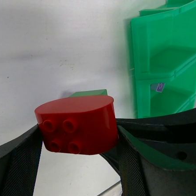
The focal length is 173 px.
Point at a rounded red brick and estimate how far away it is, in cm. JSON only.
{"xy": [76, 124], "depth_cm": 11.4}
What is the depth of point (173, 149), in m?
0.13
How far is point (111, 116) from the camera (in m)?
0.12
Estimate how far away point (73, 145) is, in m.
0.12
